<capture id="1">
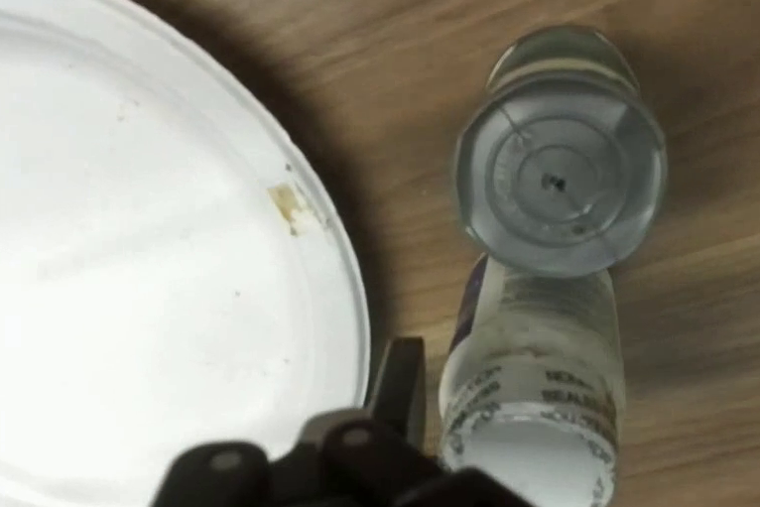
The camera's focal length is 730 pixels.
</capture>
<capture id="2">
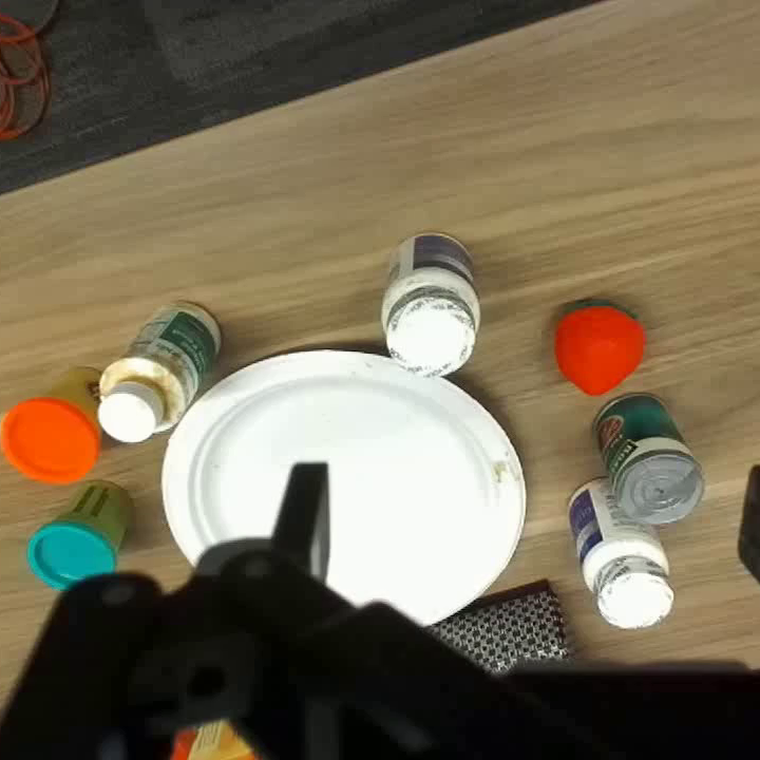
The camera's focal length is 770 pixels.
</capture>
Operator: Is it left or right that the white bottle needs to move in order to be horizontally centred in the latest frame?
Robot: right
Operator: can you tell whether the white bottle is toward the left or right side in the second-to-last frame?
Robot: right
